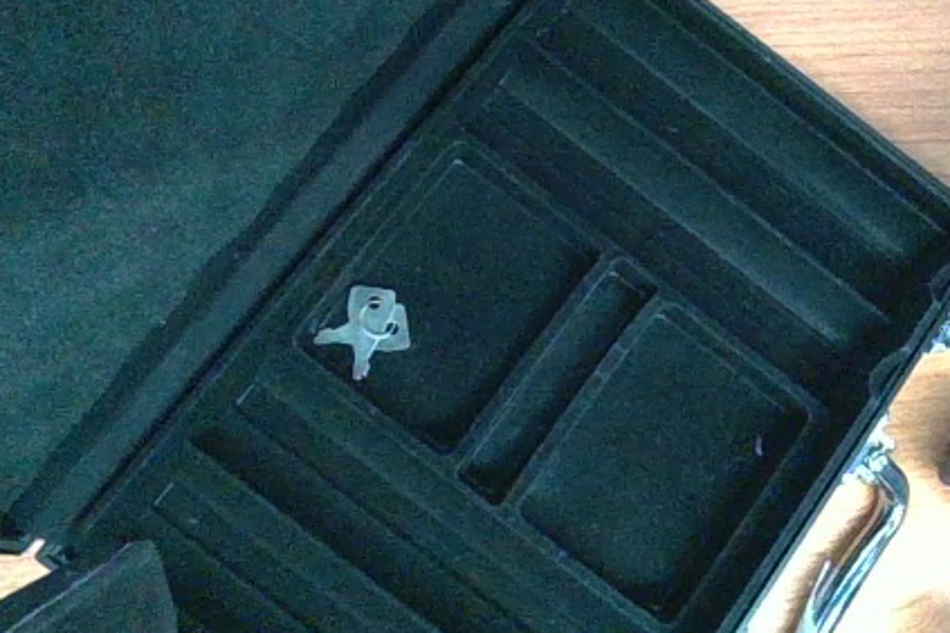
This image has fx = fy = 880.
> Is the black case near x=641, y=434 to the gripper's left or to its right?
Right.
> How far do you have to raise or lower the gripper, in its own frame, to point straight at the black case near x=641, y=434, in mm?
Down: 120 mm.
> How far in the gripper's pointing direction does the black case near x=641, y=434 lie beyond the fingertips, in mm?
Approximately 204 mm.
